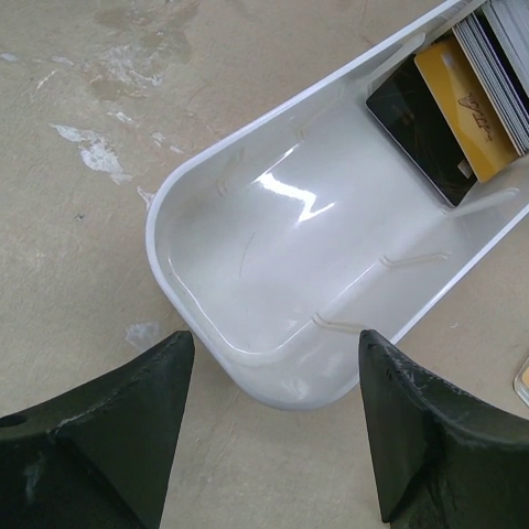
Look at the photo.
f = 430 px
The orange-gold credit card at (x=473, y=120) width? In millimeters, please.
To fit around the orange-gold credit card at (x=473, y=120), the fingers should spread 29 mm.

real length of the orange-gold credit card at (x=473, y=120)? In millimeters, please.
The maximum extent of the orange-gold credit card at (x=473, y=120) is roughly 84 mm.

What's the distance to the white bin at (x=299, y=236) from the camera position? In millimeters, please.
The distance from the camera to the white bin at (x=299, y=236) is 243 mm.

